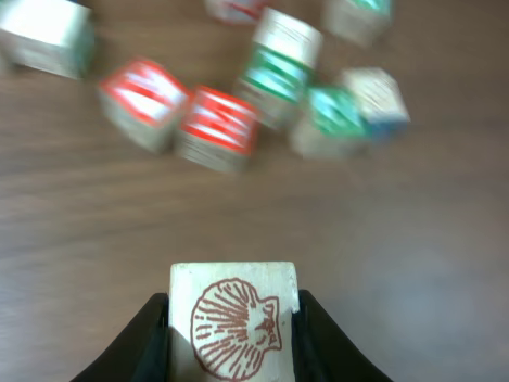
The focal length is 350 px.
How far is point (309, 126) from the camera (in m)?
0.206
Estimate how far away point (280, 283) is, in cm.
8.5
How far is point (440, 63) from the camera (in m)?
0.280
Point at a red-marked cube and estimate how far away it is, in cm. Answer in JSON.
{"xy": [144, 98], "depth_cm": 18.2}
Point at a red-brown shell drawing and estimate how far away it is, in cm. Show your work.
Position in the image: (234, 323)
Edge pixels: (190, 333), (278, 326)
Span in pixels = √((278 − 190)² + (333 − 326)²) = 88 px
Actual span ≈ 2.0 cm
Distance from the camera = focal length × actual span / span in pixels = 350 × 2.0 / 88 = 8.0 cm
